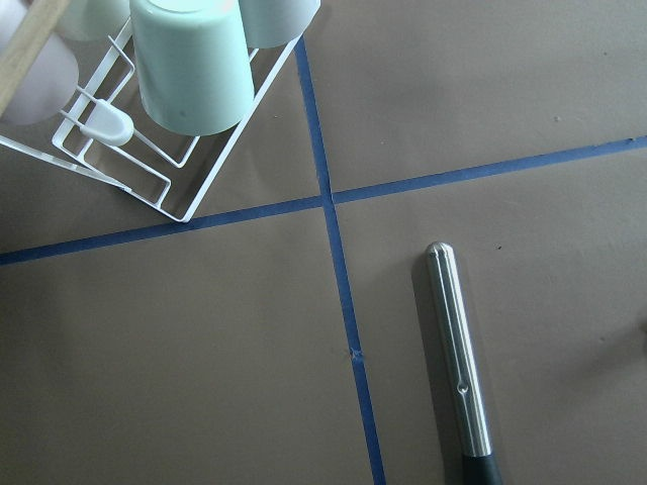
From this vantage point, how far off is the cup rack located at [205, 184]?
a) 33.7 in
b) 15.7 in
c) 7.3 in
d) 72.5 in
b
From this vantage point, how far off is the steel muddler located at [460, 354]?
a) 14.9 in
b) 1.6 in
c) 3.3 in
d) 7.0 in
a
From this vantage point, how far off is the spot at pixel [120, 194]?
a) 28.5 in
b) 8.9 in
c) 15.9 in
c
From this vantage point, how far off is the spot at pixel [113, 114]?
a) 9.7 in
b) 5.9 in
a
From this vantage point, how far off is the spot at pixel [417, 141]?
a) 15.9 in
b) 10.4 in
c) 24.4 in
a
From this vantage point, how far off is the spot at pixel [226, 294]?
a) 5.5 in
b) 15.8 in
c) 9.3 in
b
